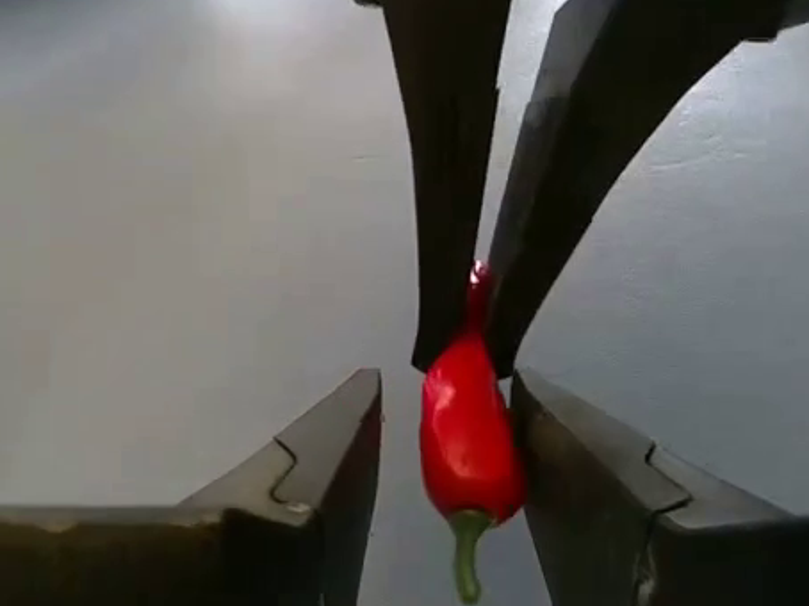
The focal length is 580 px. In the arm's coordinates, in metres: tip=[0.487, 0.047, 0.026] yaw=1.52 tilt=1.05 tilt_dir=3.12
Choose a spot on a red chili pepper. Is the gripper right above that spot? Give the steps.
Red chili pepper: pixel (469, 458)
Where the gripper would land: (450, 393)
Offset right in the image ≈ 0.001 m
Offset up in the image ≈ -0.020 m
Image right, in the arm's axes = (cos(yaw), sin(yaw)) = (cos(1.52), sin(1.52)) = (0.051, 0.999)
Image up, in the arm's axes = (-sin(yaw), cos(yaw)) = (-0.999, 0.051)
Move = offset right * image right + offset up * image up = 0.001 * (0.051, 0.999) + (-0.020) * (-0.999, 0.051) = (0.020, 0.000) m
Target = tip + move = (0.487, 0.047) + (0.020, 0.000) = (0.507, 0.047) m
Distance to move = sqrt(0.020^2 + 0.000^2) = 0.02000 m
Lined up (within 0.02 m)? 0.02000 >= 0.02, so no
